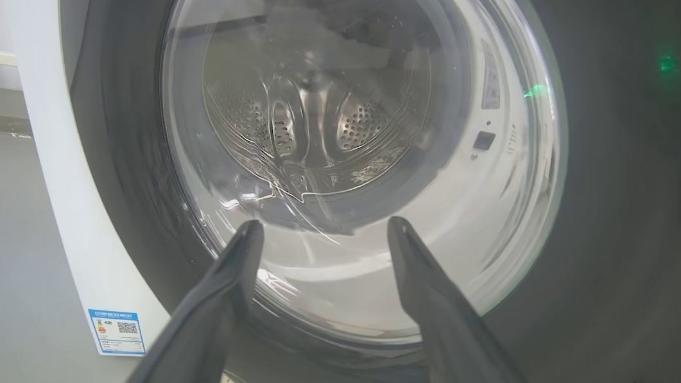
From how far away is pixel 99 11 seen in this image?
8.66 inches

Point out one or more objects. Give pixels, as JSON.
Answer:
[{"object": "steel drum", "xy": [309, 120]}]

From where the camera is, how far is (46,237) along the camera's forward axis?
0.680m

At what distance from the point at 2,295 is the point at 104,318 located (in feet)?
1.004

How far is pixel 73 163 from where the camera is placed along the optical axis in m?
0.309

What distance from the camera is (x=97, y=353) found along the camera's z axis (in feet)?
1.671

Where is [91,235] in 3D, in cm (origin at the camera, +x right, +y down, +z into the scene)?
(-29.2, 5.3, 36.0)

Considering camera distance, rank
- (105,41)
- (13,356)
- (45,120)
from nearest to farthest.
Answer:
(105,41) → (45,120) → (13,356)

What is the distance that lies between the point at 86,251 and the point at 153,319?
0.141 metres

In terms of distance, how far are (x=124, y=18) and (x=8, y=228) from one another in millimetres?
773

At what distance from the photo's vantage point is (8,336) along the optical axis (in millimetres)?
493

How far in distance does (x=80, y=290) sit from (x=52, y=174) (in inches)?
7.24

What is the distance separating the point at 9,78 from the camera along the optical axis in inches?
38.42

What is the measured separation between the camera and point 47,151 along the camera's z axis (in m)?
0.298

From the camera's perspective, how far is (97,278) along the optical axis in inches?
15.65

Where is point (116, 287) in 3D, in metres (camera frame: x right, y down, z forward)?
(-0.295, 0.126, 0.409)

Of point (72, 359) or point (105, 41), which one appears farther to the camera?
point (72, 359)
